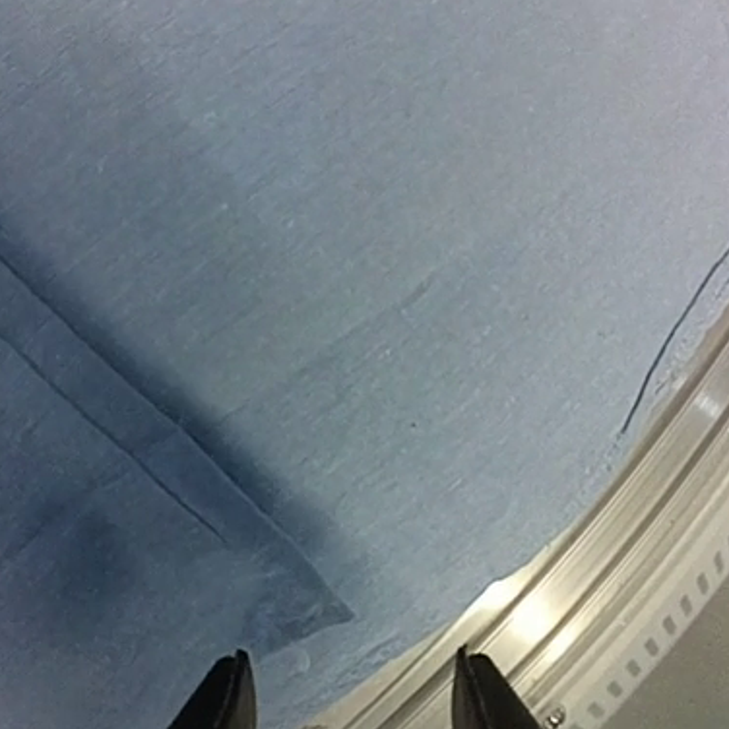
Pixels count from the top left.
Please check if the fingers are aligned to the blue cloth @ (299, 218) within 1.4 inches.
no
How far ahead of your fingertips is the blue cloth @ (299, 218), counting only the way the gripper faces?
0.040 metres
